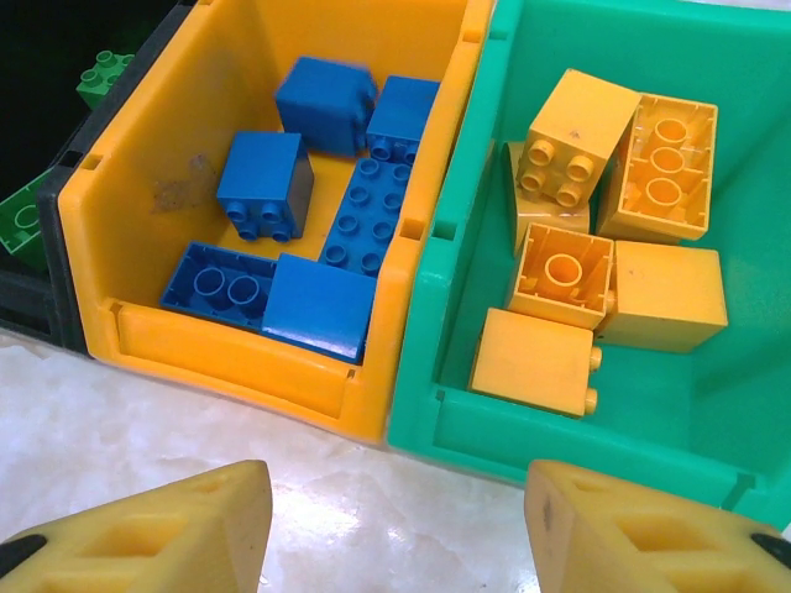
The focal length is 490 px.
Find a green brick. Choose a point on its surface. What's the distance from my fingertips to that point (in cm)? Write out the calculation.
Where the fingertips would meet: pixel (398, 485), depth ≈ 9.3 cm
Green brick: pixel (94, 85), depth ≈ 26.7 cm
Ahead = object depth - fingertip depth = 26.7 - 9.3 = 17.4 cm
Right of the fingertips ≈ -16.8 cm
Down from the fingertips ≈ -15.5 cm
Straight-line distance = sqrt(ahead^2 + right^2 + down^2) = sqrt(17.4^2 + (-16.8)^2 + (-15.5)^2) = 28.7 cm
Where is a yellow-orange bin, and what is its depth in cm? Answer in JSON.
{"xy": [139, 200], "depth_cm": 18.1}
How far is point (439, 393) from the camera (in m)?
0.15
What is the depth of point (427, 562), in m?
0.18
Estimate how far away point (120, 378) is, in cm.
21.7
